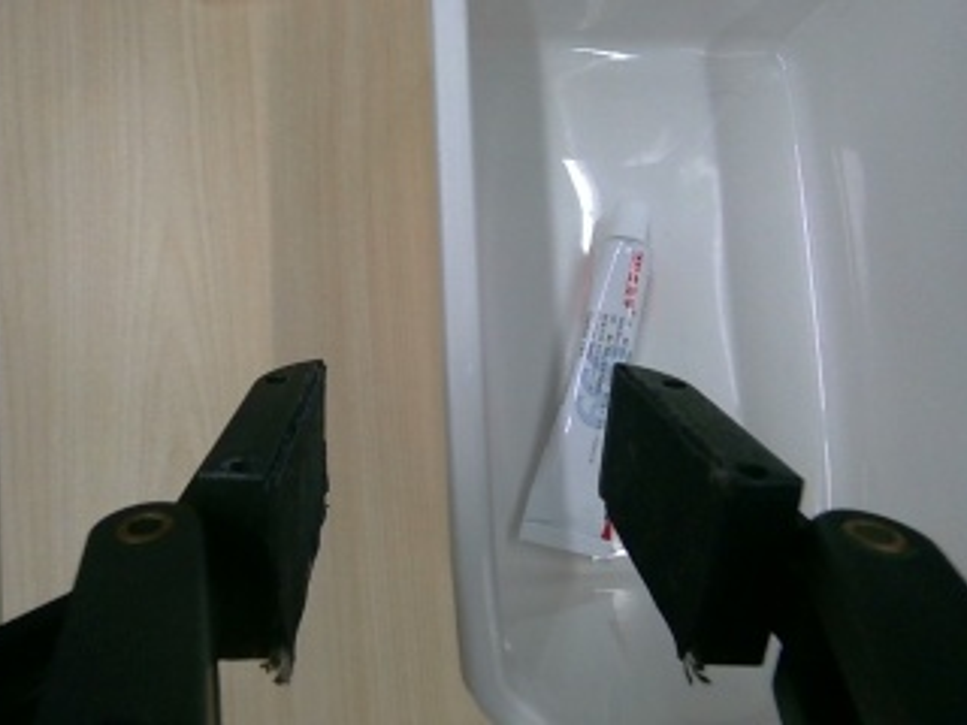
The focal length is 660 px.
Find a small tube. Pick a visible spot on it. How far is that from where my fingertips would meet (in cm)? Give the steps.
Where the fingertips would meet: pixel (453, 400), depth ≈ 11.2 cm
Small tube: pixel (563, 521), depth ≈ 25.7 cm
Ahead = object depth - fingertip depth = 25.7 - 11.2 = 14.5 cm
Right of the fingertips ≈ 5.5 cm
Down from the fingertips ≈ 5.6 cm
Total distance = √(ahead² + right² + down²) = √(14.5² + 5.5² + 5.6²) = 16.5 cm
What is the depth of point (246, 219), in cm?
26.4
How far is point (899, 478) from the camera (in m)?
0.266
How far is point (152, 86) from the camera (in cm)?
26.7
